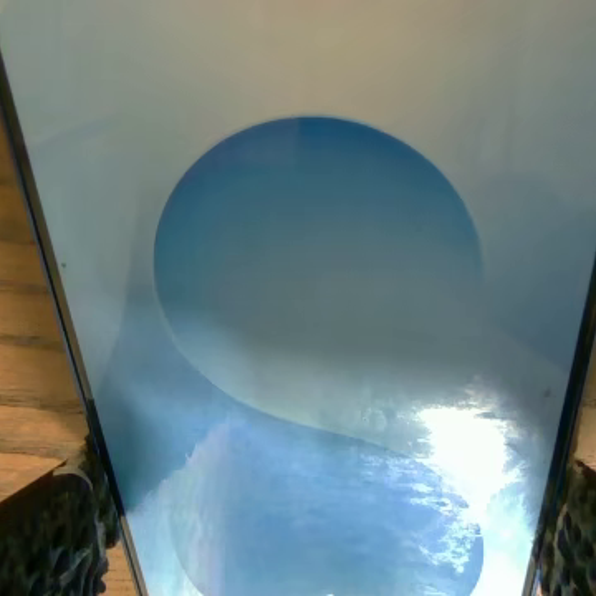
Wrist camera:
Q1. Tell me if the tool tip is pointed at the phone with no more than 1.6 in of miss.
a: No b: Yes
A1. a

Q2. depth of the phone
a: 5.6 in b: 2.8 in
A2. b

